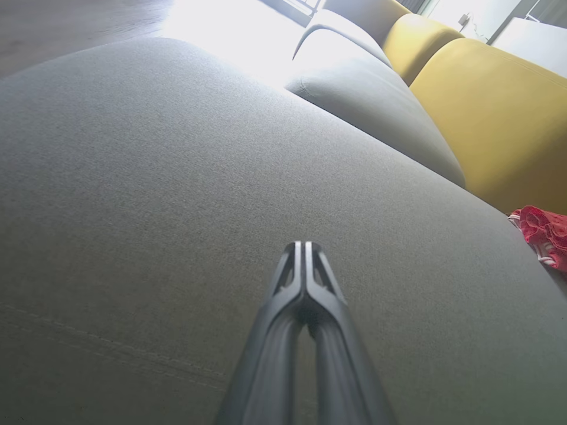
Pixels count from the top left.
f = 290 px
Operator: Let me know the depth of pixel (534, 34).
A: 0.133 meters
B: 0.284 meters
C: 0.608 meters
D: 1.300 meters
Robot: D
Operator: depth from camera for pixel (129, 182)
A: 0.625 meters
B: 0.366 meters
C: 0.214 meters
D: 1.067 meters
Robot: C
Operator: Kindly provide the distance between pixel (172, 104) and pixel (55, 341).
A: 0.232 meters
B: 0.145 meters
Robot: A
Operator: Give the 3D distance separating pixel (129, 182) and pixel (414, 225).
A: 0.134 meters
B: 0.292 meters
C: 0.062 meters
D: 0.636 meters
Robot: B
